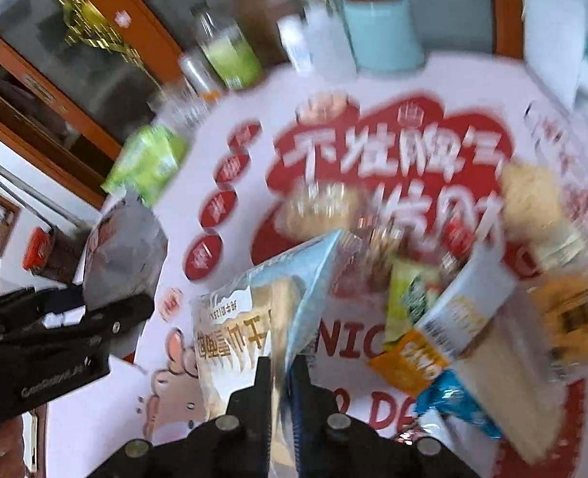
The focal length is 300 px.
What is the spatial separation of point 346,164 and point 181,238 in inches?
8.59

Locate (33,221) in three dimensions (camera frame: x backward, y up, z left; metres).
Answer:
(-0.995, 0.149, 1.231)

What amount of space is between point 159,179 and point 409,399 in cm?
42.7

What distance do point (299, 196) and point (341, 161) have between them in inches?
3.12

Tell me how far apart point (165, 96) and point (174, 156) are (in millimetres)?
161

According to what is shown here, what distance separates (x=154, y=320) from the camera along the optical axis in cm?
30.8

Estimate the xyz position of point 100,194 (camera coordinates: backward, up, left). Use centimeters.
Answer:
(-104.6, 22.3, 81.1)

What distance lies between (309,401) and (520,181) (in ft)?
0.845

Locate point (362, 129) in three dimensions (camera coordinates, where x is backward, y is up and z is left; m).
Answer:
(-0.337, 0.136, -0.083)

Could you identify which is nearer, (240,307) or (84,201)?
(240,307)

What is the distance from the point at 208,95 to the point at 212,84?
0.025 meters

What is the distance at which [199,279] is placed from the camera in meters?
0.311

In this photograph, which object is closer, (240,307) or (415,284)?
(240,307)

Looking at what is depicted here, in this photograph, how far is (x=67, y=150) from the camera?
0.889 metres

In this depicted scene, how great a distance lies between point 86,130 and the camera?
0.727m

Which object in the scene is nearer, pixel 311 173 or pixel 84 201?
pixel 311 173

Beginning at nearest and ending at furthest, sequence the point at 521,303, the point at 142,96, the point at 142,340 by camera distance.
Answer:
the point at 521,303, the point at 142,340, the point at 142,96

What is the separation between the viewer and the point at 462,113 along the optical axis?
0.302 m

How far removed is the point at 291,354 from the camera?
113mm

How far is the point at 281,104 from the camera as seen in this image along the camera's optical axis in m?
0.420

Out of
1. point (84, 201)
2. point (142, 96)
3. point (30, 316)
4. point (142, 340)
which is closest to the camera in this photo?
point (30, 316)

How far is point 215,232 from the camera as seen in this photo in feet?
1.102

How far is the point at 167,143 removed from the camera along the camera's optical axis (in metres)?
0.417
